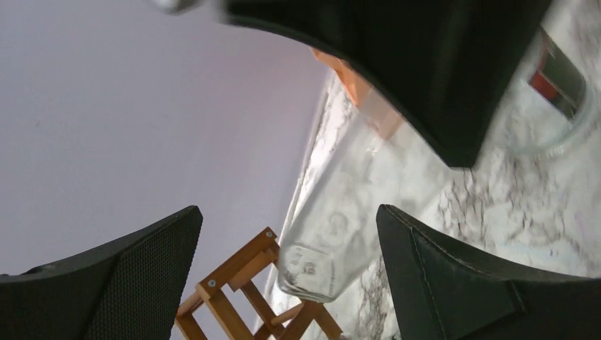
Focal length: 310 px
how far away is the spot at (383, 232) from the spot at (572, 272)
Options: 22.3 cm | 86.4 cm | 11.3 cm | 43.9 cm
22.3 cm
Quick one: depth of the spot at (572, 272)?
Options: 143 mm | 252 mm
252 mm
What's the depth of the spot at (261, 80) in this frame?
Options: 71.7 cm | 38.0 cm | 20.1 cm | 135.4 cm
71.7 cm
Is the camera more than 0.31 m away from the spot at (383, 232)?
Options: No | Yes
No
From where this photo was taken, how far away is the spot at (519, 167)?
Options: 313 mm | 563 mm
313 mm
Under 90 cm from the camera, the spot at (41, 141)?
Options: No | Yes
Yes
